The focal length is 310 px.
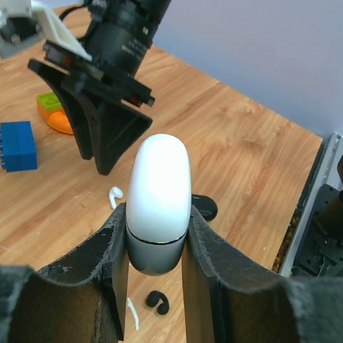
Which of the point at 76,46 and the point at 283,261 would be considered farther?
the point at 283,261

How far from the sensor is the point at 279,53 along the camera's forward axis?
2.231ft

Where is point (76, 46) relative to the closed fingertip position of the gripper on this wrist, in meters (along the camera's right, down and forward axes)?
(-0.067, -0.116, 0.089)

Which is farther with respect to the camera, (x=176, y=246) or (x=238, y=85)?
(x=238, y=85)

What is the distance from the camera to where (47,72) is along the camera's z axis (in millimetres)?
270

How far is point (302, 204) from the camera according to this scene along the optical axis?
1.707 ft

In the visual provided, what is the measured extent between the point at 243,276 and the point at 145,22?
9.99 inches

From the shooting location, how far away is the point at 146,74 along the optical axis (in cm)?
65.7

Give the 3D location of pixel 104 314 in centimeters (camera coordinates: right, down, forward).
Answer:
(-1.5, 3.2, 6.8)

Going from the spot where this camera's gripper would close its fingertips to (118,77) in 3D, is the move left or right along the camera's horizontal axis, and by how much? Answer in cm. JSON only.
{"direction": "left", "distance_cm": 3.9}

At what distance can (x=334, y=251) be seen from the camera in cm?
44.3

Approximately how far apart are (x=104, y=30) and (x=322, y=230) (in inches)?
15.69

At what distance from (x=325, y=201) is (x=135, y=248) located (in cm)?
48.9

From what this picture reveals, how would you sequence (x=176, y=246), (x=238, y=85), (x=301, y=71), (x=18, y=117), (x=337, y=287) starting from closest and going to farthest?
(x=337, y=287)
(x=176, y=246)
(x=18, y=117)
(x=301, y=71)
(x=238, y=85)

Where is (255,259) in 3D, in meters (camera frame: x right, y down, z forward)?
(0.109, 0.116, 0.409)

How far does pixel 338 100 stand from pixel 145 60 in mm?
429

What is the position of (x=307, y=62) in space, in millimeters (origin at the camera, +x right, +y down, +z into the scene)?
(287, -230, 661)

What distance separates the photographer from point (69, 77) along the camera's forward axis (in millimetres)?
240

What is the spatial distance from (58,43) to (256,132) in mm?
466

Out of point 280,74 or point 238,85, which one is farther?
point 238,85

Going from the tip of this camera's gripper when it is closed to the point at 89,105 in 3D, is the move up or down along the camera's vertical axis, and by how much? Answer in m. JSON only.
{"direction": "up", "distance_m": 0.075}

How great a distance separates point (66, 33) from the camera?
227mm

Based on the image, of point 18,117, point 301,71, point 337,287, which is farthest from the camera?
point 301,71

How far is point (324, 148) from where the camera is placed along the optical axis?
2.246 ft

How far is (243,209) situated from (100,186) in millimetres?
213

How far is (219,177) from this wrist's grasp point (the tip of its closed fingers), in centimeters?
36.0

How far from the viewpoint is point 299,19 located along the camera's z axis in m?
0.627
